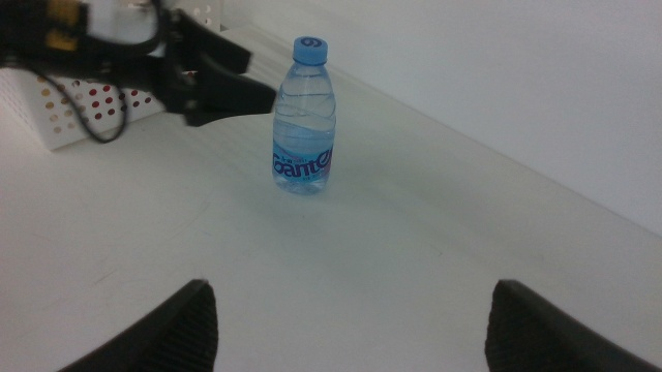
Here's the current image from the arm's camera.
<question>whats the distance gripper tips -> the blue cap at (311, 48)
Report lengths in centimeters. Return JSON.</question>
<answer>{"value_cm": 33.3}</answer>
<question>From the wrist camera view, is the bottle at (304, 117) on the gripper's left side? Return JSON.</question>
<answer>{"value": true}</answer>
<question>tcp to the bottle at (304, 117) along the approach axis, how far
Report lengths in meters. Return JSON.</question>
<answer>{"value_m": 0.349}</answer>
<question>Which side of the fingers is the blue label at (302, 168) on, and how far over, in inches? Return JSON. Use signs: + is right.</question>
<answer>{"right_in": -1.5}</answer>
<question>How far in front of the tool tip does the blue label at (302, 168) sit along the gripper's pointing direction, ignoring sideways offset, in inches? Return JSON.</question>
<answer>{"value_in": 14.4}</answer>
